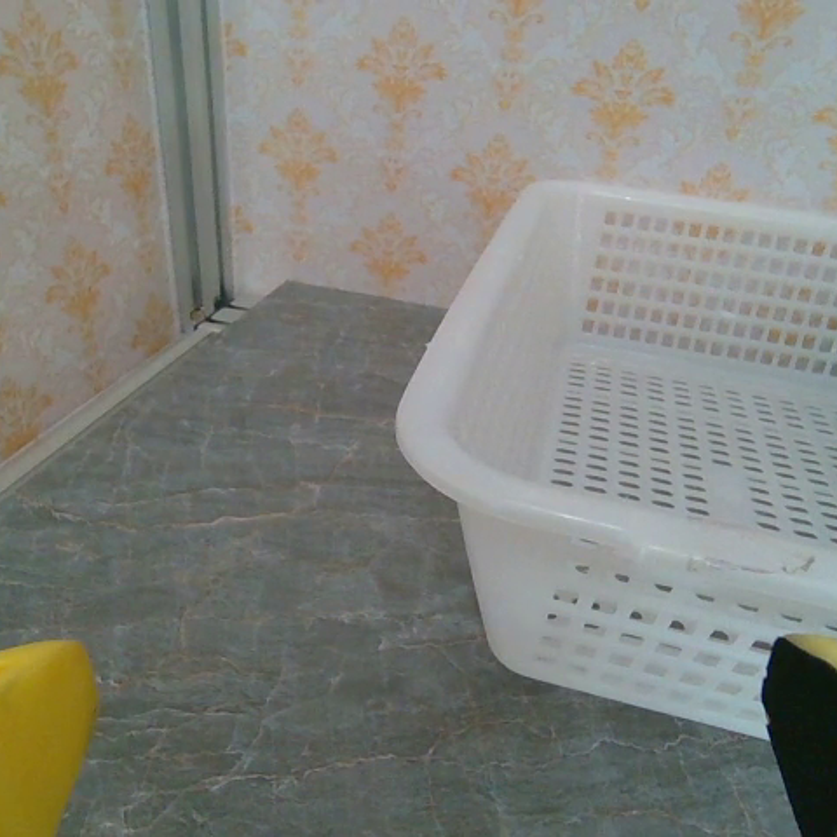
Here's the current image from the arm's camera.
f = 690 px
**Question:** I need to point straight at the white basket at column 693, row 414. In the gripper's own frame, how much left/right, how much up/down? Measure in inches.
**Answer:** Move 6.1 in right and 3.8 in down.

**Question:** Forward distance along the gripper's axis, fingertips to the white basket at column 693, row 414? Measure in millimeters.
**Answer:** Something like 289 mm.

